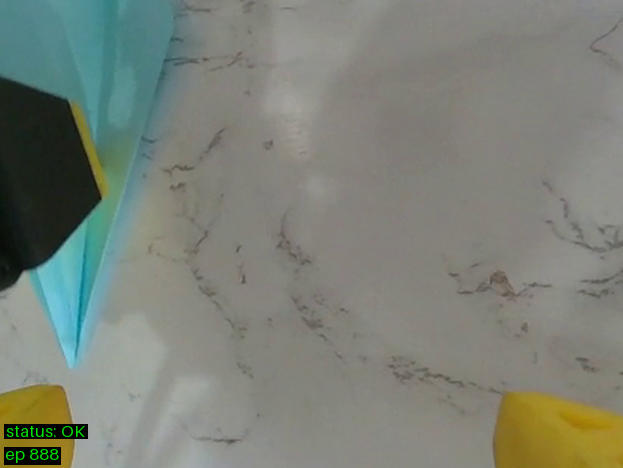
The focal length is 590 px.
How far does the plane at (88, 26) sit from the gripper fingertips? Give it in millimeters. 200
